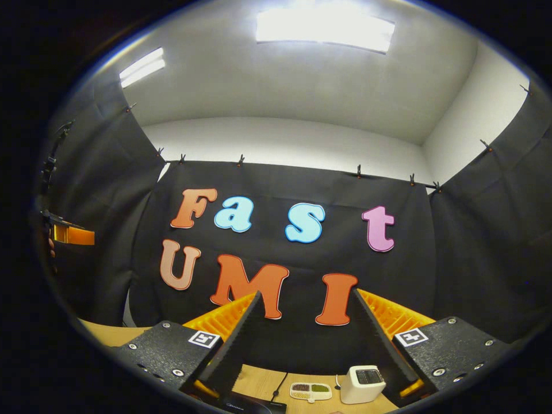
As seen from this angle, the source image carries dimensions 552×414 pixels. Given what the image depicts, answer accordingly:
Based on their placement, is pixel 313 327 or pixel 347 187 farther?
pixel 347 187

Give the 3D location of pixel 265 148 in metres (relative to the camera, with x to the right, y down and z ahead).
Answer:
(-0.121, -0.677, 1.836)

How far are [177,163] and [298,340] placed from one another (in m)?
1.366

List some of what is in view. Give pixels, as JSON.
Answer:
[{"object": "cable", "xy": [275, 393]}, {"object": "cooktop", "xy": [251, 405]}, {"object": "small divided dish", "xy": [310, 391]}]

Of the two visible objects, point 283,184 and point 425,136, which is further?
point 425,136

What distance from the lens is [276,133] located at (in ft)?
6.347

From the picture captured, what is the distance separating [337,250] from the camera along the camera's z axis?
2.367ft

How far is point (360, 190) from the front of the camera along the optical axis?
863 mm

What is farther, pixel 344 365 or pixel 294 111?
pixel 294 111

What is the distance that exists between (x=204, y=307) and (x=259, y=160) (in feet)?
4.869

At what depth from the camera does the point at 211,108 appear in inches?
78.01

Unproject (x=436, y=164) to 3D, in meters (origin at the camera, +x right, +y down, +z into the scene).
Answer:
(1.749, -0.619, 1.509)

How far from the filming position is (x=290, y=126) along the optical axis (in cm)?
198.3

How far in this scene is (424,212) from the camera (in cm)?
76.3

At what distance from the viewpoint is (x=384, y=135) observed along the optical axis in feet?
6.279

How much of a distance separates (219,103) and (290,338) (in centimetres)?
252.5

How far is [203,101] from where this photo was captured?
1.859 m

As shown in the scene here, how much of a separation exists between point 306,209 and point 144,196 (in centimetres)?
104.1
